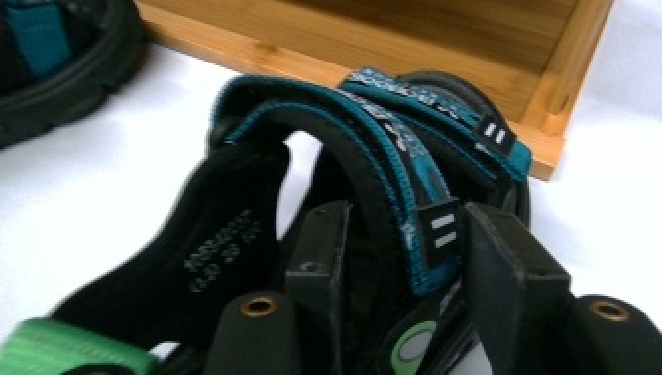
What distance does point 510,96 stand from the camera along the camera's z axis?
0.707 feet

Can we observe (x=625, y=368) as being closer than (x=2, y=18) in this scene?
Yes

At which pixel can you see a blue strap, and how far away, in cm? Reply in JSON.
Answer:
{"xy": [431, 225], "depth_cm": 8.8}

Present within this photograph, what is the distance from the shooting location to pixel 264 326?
0.063 metres

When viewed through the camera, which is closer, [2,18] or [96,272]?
[96,272]

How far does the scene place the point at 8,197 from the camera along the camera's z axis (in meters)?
0.206

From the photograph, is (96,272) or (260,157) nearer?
(260,157)

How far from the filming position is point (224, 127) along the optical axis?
0.368ft

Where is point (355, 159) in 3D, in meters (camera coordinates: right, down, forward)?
(0.005, -0.006, 0.090)

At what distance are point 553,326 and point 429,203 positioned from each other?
34mm

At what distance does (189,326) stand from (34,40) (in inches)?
7.09

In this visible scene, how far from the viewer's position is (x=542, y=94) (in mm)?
210

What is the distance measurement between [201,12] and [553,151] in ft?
0.748

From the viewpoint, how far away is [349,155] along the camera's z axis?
0.091 meters

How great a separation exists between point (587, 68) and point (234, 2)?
0.218 meters

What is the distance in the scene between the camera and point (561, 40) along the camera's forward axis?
9.35 inches

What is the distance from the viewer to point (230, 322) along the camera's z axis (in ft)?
0.208

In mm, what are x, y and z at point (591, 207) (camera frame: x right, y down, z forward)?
(111, 8, 175)
